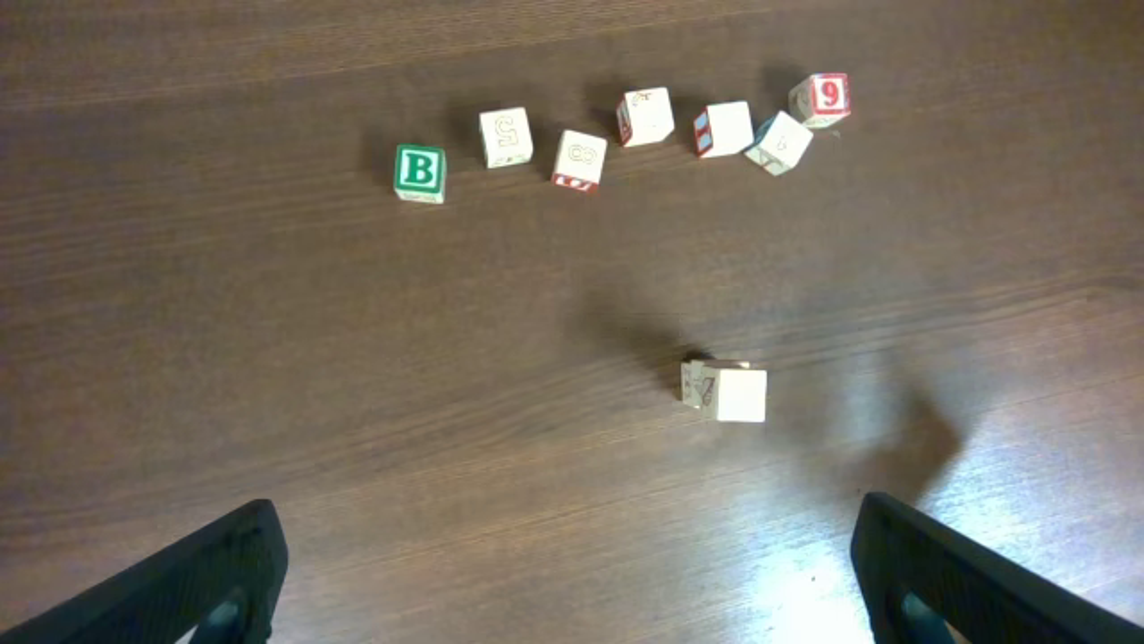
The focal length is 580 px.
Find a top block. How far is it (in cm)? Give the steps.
Position in the image: (819, 97)
Edge pixels: (789, 101), (849, 101)
Size in the image = 849 - 789 = 60 px
Actual size ~ 4.2 cm
Depth = focal length * actual size / size in the image = 580 * 4.2 / 60 = 40.6 cm
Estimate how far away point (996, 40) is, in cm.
47.7
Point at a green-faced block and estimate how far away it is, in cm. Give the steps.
Position in the image: (419, 169)
Edge pixels: (418, 202), (422, 146)
Size in the image = sqrt((422 - 418)**2 + (202 - 146)**2) = 56 px
Actual size ~ 3.5 cm
Depth = focal length * actual size / size in the image = 580 * 3.5 / 56 = 36.2 cm
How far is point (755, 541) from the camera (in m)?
0.442
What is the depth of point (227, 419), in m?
0.384
